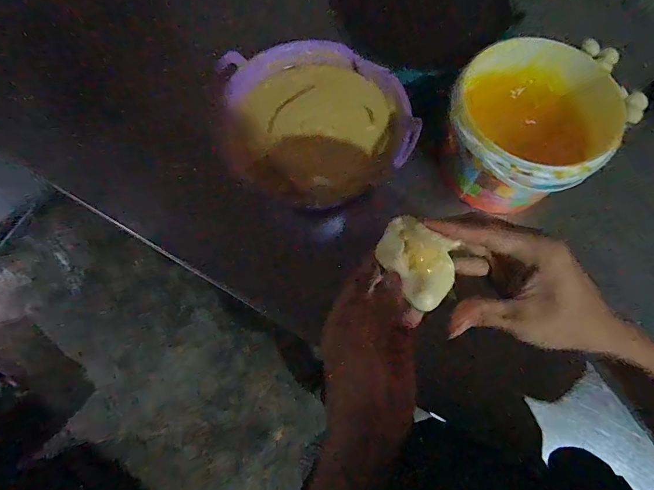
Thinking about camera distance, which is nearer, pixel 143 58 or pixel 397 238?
pixel 397 238

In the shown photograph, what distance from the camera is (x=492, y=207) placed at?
0.58 meters

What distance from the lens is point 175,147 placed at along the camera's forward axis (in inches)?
19.73

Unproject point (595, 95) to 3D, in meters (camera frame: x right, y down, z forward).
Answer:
(0.377, -0.210, 0.489)

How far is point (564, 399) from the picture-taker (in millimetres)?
509

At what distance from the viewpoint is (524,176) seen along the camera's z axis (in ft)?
1.50

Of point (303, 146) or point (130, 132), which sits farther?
point (303, 146)

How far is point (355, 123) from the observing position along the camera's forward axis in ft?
1.89

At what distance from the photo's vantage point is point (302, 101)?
0.59 m

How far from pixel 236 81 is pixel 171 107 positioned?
0.376 ft

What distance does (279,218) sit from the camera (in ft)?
1.85

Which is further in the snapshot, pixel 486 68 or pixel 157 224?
pixel 486 68

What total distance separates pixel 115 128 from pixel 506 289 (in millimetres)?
463

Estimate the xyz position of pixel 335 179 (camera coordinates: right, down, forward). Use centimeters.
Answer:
(1.3, -10.4, 57.1)

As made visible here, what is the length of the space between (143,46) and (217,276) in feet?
1.03

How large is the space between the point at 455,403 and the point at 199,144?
489 mm

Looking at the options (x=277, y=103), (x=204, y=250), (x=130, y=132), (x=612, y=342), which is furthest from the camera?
(x=277, y=103)

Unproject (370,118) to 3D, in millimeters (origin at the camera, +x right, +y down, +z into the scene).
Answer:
(69, -201, 569)

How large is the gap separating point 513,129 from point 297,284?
1.407ft

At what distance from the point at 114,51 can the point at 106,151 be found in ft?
0.41

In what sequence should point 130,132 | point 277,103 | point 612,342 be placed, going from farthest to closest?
point 277,103 → point 130,132 → point 612,342

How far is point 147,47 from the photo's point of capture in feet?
1.55

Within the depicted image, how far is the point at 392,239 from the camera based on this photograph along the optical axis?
283 mm
